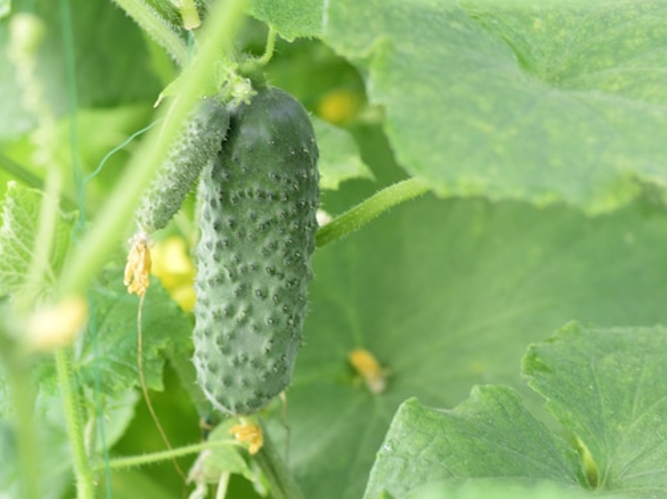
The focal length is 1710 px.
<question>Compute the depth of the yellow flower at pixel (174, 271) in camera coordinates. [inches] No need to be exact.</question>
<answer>23 inches</answer>
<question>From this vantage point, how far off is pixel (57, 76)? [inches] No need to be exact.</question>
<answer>26 inches</answer>
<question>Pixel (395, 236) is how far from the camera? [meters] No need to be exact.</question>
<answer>0.67 meters</answer>
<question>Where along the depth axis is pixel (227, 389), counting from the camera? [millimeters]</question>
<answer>459 millimeters</answer>
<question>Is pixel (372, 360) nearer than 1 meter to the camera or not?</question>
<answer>yes</answer>
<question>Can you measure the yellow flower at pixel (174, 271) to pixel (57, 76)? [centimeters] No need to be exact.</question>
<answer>11 centimeters</answer>
